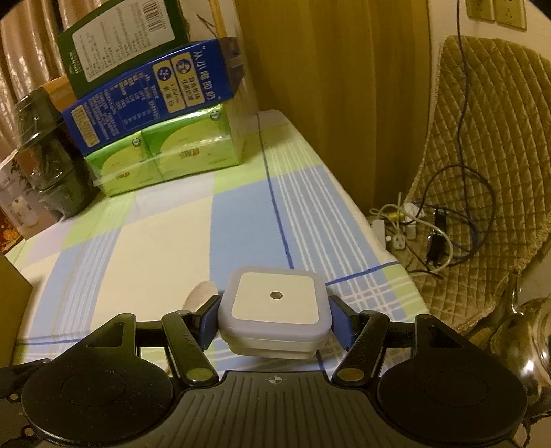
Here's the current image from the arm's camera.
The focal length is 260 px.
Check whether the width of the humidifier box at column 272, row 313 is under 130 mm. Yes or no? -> Yes.
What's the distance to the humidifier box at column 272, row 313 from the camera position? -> I'd say 116 mm.
